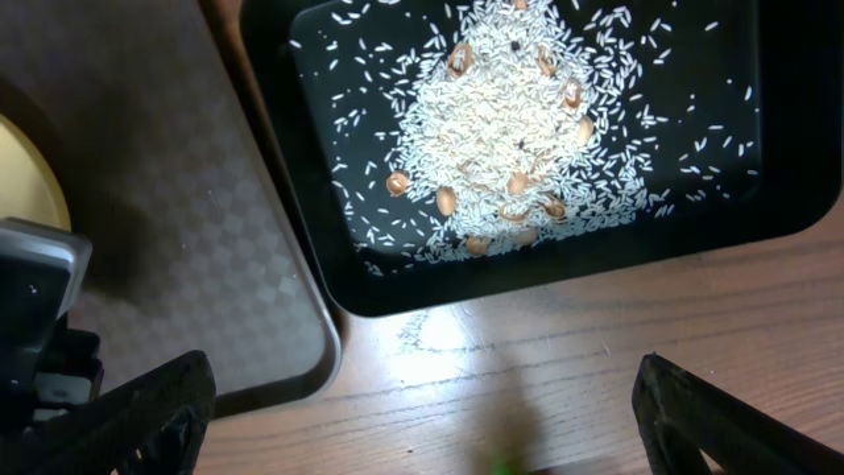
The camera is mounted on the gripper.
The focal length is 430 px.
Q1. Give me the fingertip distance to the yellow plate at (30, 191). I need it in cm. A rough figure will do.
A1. 32

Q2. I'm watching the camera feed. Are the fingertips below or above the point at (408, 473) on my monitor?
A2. above

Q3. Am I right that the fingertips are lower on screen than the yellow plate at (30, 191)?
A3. yes

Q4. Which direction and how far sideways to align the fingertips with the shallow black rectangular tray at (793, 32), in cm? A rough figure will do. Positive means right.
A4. 18

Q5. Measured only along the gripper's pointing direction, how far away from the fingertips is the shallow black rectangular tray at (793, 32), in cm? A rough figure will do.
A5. 16

